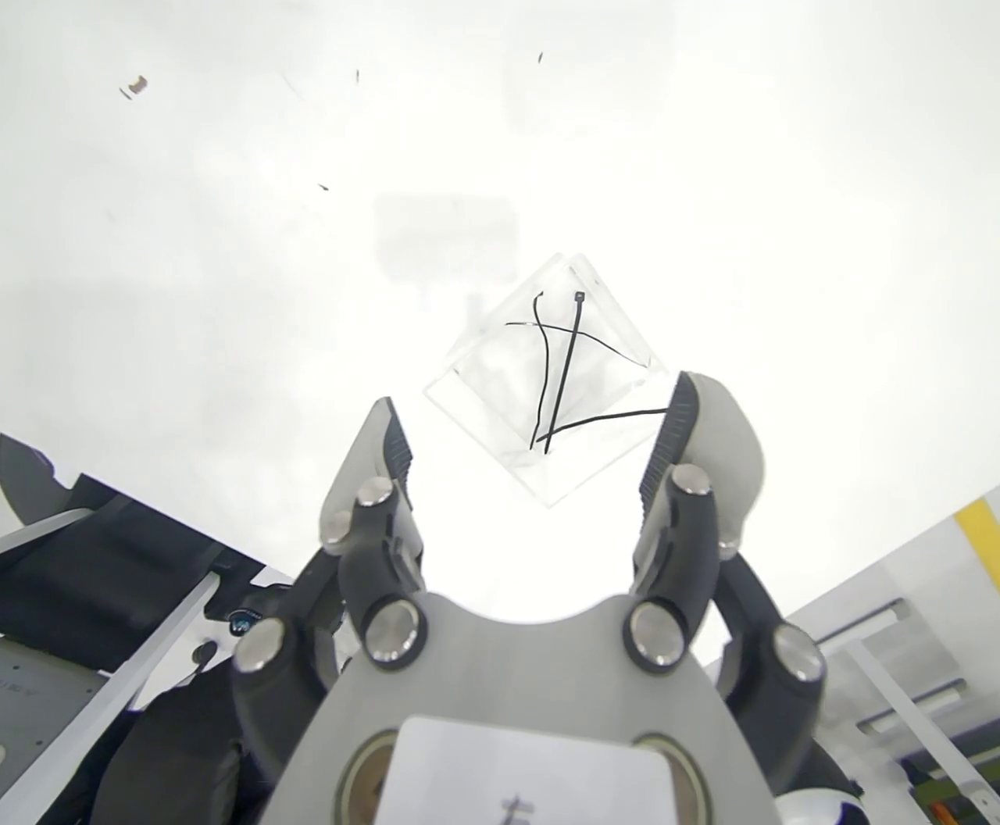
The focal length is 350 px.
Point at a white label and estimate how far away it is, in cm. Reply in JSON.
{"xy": [449, 772], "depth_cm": 4.3}
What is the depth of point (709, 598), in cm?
6.6
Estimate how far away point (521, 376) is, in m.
0.204
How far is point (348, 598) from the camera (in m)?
0.066
